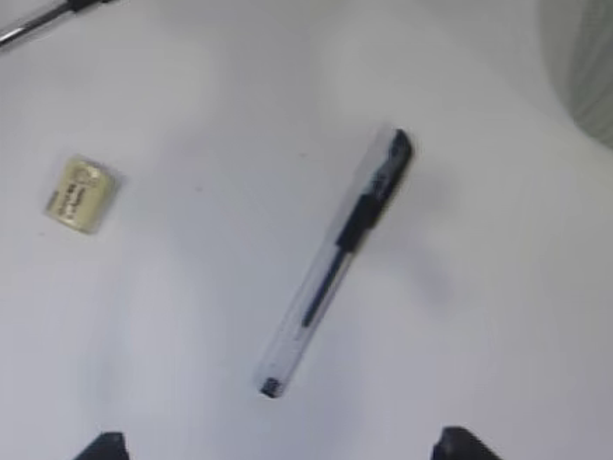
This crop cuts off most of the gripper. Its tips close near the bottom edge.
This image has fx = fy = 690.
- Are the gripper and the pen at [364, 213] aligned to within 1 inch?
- no
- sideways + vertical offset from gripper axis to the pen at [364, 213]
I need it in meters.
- Move 0.047 meters right and 0.026 meters down.
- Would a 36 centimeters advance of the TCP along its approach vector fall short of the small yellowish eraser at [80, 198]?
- no
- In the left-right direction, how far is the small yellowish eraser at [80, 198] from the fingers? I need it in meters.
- 0.094 meters left.
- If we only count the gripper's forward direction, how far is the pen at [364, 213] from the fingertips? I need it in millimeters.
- About 230 millimeters along the axis.
